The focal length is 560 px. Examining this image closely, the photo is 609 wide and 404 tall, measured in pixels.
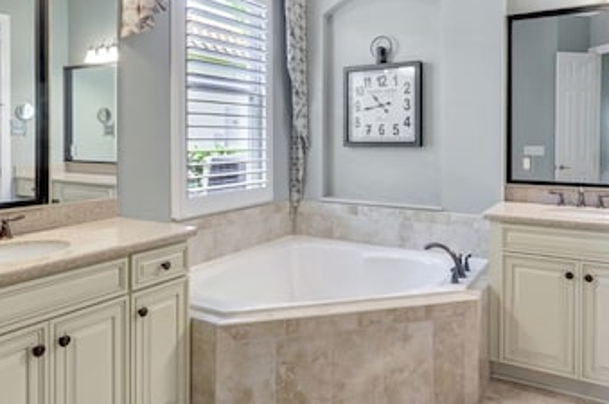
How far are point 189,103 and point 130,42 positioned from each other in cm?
52

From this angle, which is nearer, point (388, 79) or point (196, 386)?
point (196, 386)

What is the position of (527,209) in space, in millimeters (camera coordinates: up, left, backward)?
(-35, -1220, -2984)

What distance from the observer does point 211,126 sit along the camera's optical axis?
330 cm

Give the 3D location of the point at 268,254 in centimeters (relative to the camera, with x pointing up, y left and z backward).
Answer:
(-31, 21, -354)

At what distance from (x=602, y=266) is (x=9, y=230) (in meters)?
2.57

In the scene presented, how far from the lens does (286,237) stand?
391 centimetres

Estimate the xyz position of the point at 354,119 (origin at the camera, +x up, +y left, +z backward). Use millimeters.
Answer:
(579, -355, -3808)

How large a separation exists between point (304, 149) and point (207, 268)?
116 cm

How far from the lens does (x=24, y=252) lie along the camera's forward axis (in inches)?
88.0

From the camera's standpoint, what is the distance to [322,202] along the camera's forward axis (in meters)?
3.91

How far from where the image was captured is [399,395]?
104 inches

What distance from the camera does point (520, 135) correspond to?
10.6 feet

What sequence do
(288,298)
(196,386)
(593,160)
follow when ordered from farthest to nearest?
(288,298)
(593,160)
(196,386)

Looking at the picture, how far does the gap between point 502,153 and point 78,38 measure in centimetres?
236

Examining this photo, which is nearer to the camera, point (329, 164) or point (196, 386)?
point (196, 386)

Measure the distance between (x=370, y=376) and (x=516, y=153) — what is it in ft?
5.21

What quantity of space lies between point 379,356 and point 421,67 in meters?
1.87

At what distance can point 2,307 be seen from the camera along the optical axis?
1.82m

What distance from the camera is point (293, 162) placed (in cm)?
392

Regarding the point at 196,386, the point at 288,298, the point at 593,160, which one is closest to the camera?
the point at 196,386

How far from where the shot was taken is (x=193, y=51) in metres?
3.13

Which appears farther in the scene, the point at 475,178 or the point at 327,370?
the point at 475,178
